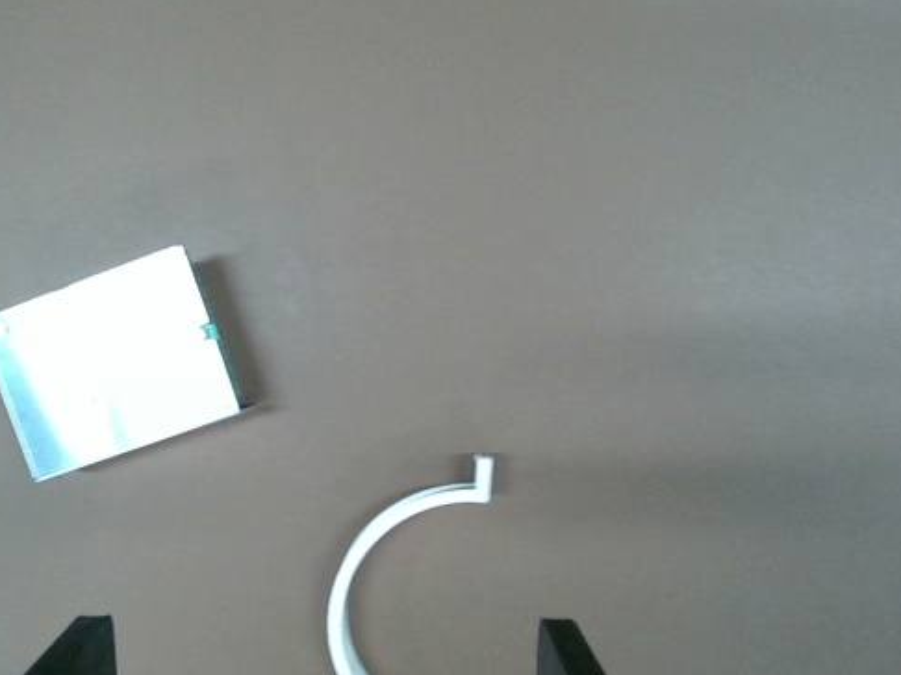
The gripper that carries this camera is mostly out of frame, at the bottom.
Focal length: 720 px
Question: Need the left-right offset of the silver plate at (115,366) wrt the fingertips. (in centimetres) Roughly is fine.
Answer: left 13 cm

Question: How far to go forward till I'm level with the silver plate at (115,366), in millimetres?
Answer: 245 mm

